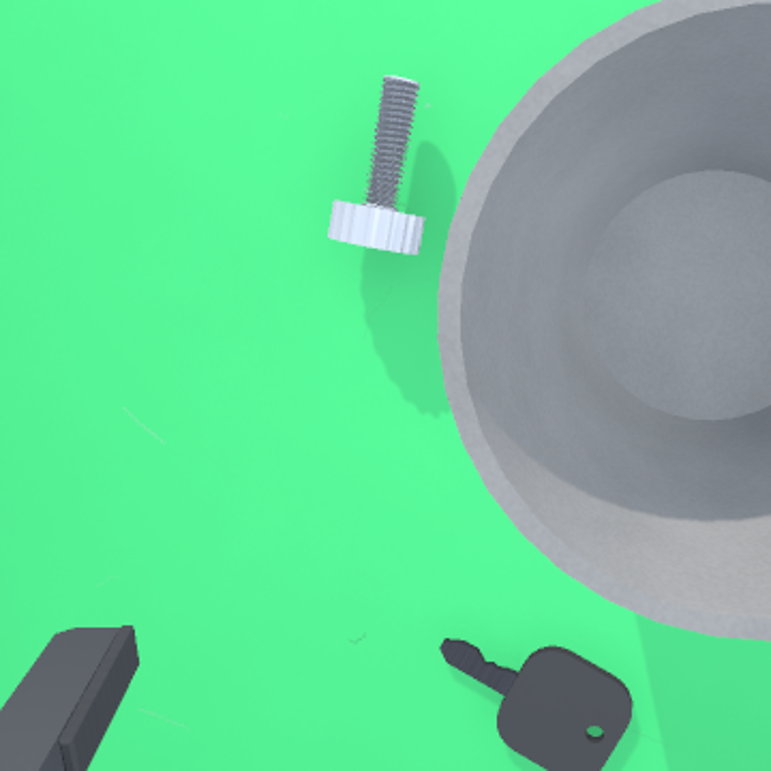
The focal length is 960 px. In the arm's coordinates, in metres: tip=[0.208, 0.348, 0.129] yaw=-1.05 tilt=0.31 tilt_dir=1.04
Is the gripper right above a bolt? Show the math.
Bolt: at (380, 210)
Going straight down, the gripper lands at: (551, 458)
Error right in the image ≈ -0.033 m
Error up in the image ≈ 0.053 m
Image right, in the arm's axes = (cos(yaw), sin(yaw)) = (cos(-1.05), sin(-1.05)) = (0.498, -0.867)
Image up, in the arm's axes = (-sin(yaw), cos(yaw)) = (0.867, 0.498)
Move = error right × image right + error up × image up = -0.033 × (0.498, -0.867) + 0.053 × (0.867, 0.498) = (0.030, 0.055) m
New position = tip + move = (0.208, 0.348) + (0.030, 0.055) = (0.238, 0.403) m
Distance to move = √(0.030² + 0.055²) = 0.063 m
Lined up (within 0.02 m)? 0.063 ≥ 0.02, so no
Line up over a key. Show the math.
Key: at (551, 705)
Going straight down, the gripper lands at: (551, 458)
Error right in the image ≈ 0.001 m
Error up in the image ≈ -0.056 m
Image right, in the arm's axes = (cos(yaw), sin(yaw)) = (cos(-1.05), sin(-1.05)) = (0.498, -0.867)
Image up, in the arm's axes = (-sin(yaw), cos(yaw)) = (0.867, 0.498)
Move = error right × image right + error up × image up = 0.001 × (0.498, -0.867) + (-0.056) × (0.867, 0.498) = (-0.048, -0.029) m
New position = tip + move = (0.208, 0.348) + (-0.048, -0.029) = (0.160, 0.319) m
Distance to move = √((-0.048)² + (-0.029)²) = 0.056 m
Lined up before the move (within 0.02 m)? 0.056 ≥ 0.02, so no
